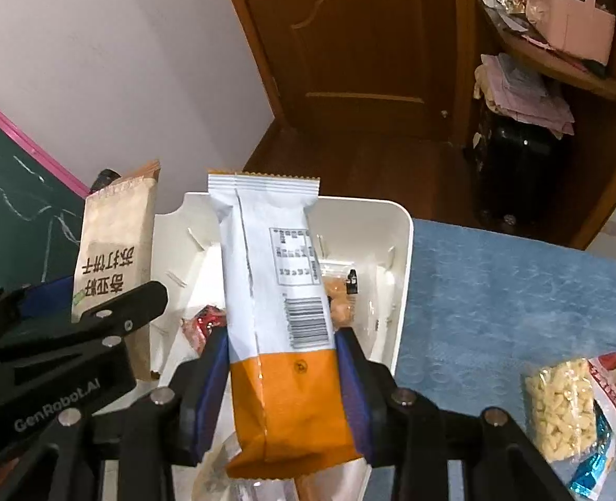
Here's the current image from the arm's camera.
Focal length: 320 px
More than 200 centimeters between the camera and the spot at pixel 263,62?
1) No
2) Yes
1)
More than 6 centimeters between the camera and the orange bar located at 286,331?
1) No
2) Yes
2)
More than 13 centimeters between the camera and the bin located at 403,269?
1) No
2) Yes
2)
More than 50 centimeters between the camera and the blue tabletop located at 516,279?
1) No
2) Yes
1)
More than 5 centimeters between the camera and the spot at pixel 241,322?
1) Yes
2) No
1)
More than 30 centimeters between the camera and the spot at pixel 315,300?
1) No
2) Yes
1)
